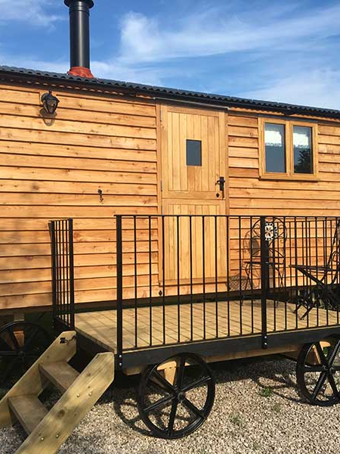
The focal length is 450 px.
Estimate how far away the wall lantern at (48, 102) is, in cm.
507.0
